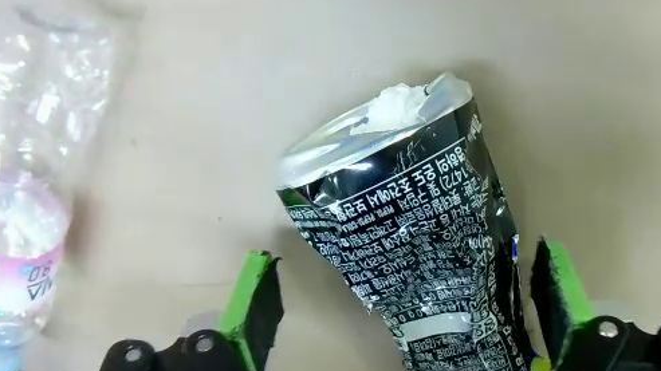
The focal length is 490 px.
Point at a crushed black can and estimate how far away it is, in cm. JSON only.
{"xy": [393, 193], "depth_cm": 10.9}
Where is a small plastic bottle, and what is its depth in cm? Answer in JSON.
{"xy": [38, 66], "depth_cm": 14.8}
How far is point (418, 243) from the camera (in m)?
0.114
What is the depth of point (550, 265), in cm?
12.3
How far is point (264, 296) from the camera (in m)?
0.122
